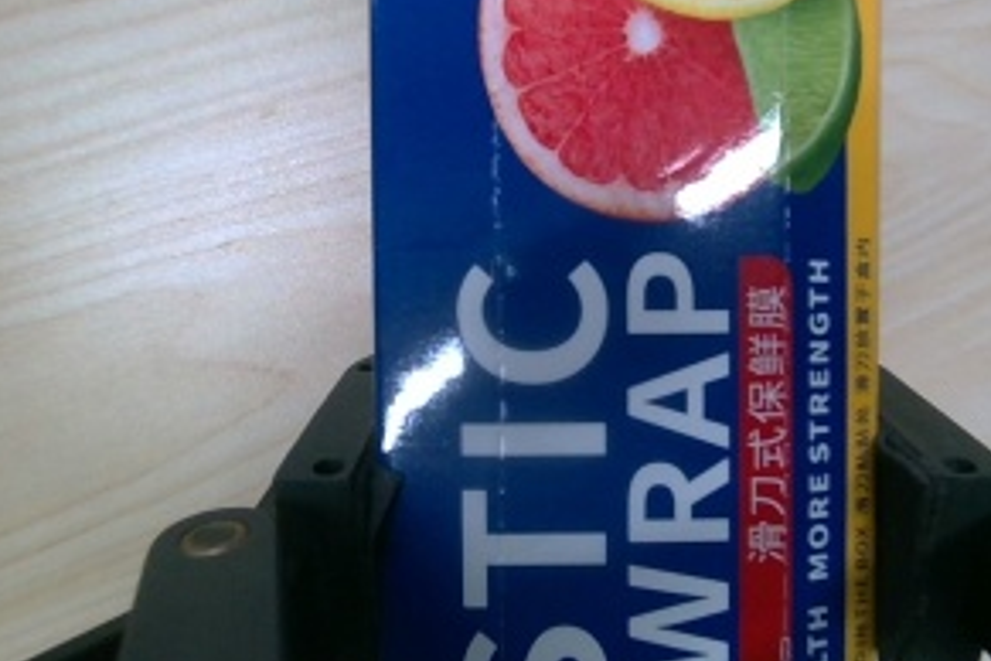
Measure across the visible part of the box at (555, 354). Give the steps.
Actual span ≈ 5.3 cm
Edges: (376, 354), (873, 354)
Span in the image = 873 - 376 = 497 px
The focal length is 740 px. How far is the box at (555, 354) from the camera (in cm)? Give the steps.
Depth = focal length × actual span / span in the image = 740 × 5.3 / 497 = 7.9 cm
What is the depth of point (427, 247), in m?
0.077
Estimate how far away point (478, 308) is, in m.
0.078
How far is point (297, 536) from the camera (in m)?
0.073
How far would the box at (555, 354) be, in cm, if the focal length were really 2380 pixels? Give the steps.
Depth = focal length × actual span / span in the image = 2380 × 5.3 / 497 = 25.4 cm
